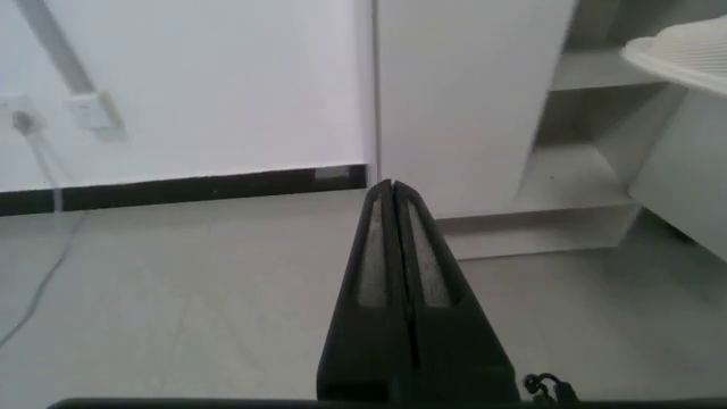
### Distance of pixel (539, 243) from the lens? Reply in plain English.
It's 71.0 cm away.

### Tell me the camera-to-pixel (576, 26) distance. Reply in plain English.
About 63.6 cm.

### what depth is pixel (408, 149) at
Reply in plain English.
It's 51.1 cm away.

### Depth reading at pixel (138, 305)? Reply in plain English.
Pixel (138, 305) sits about 65.6 cm away.

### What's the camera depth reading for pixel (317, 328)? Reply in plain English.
That's 60.9 cm.

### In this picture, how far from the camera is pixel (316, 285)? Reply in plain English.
Looks like 66.9 cm.

